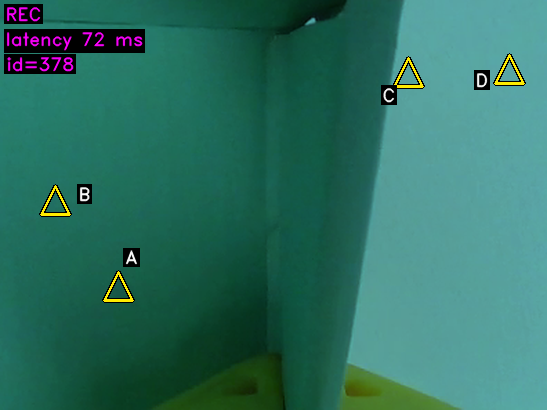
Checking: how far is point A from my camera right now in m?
0.082 metres

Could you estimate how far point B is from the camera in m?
0.076 metres

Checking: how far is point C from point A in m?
0.059 metres

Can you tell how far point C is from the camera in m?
0.092 metres

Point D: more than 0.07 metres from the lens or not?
yes

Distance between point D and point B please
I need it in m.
0.085 metres

